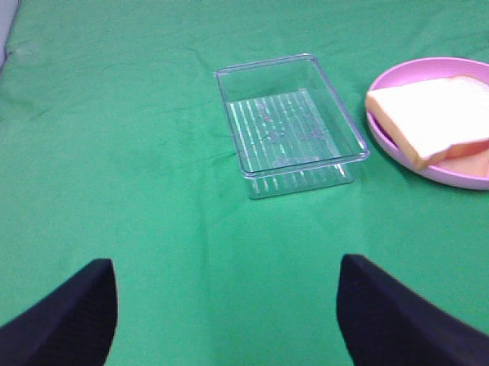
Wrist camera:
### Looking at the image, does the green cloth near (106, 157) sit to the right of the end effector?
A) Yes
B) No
B

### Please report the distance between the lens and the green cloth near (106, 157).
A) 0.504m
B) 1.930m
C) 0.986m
A

